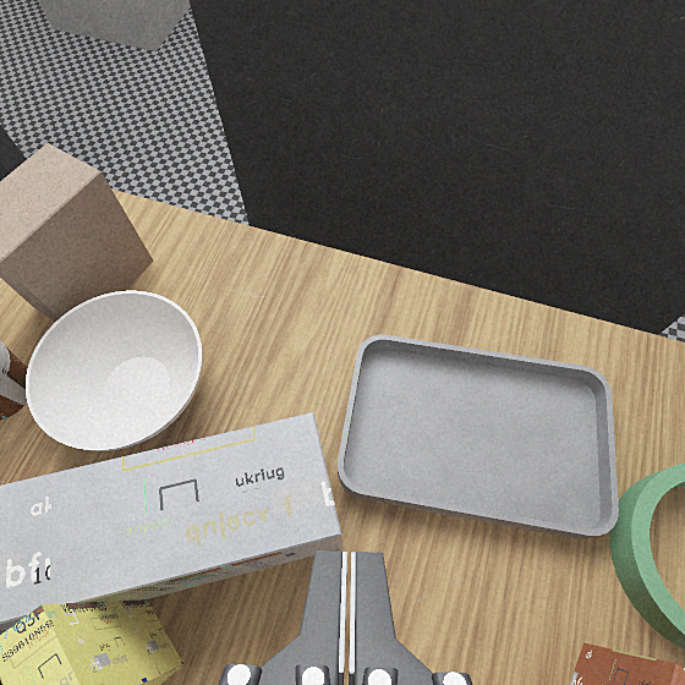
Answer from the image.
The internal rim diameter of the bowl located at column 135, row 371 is 94 mm.
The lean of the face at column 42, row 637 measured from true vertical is 90 degrees.
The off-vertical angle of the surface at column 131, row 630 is 0 degrees.
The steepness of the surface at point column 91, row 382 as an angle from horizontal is 38 degrees.
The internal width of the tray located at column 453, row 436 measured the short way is 91 mm.
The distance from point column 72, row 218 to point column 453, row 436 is 251 mm.
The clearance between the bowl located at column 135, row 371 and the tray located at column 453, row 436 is 86 mm.
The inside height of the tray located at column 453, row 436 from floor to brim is 14 mm.
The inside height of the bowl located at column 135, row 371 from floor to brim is 34 mm.
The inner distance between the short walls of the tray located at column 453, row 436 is 145 mm.
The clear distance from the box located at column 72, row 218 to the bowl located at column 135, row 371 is 8 mm.
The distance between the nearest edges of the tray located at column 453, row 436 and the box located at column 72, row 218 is 165 mm.
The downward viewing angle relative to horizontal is 64 degrees.
